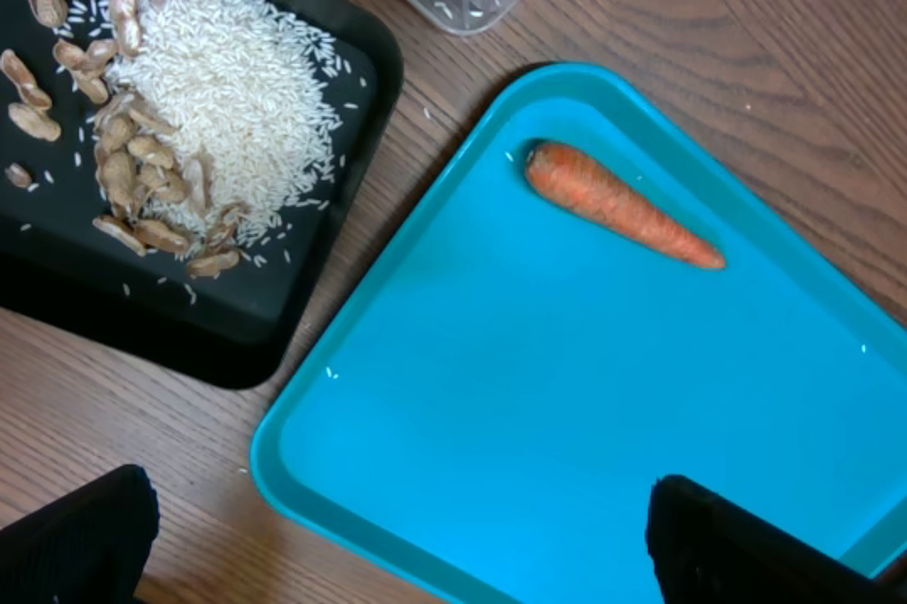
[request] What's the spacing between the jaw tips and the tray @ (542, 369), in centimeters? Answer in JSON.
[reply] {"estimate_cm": 24.7}
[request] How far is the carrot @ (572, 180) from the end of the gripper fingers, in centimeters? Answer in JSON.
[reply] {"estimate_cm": 21.6}
